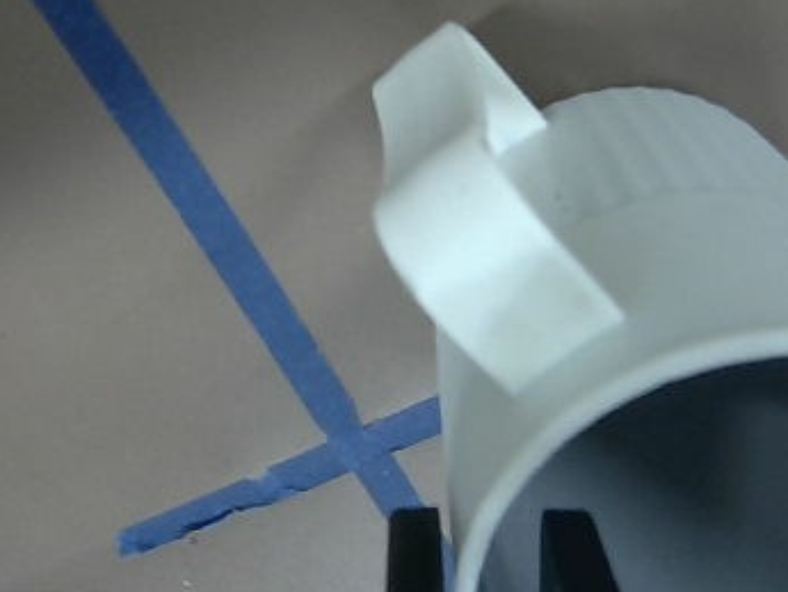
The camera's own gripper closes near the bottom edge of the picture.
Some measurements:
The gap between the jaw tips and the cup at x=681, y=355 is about 6.1 centimeters.
